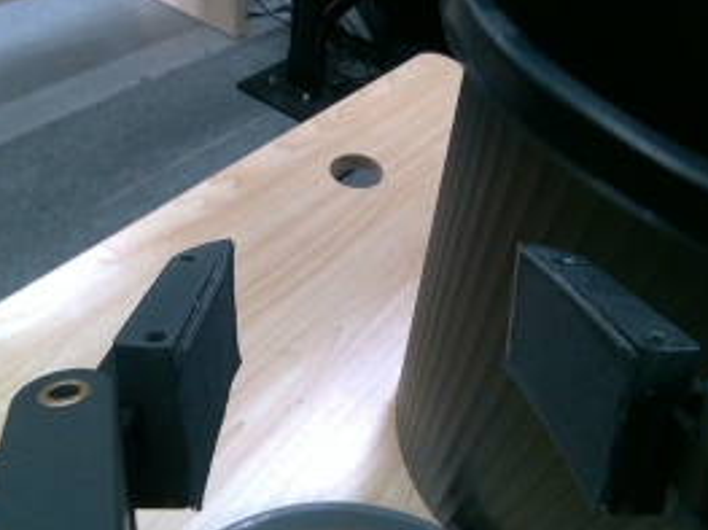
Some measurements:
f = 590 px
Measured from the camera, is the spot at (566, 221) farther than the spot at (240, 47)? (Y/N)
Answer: N
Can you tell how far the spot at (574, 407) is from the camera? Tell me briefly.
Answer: 8.3 cm, roughly.
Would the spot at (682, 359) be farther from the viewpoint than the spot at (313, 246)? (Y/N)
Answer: N
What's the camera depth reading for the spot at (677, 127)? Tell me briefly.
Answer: About 31.6 cm from the camera.
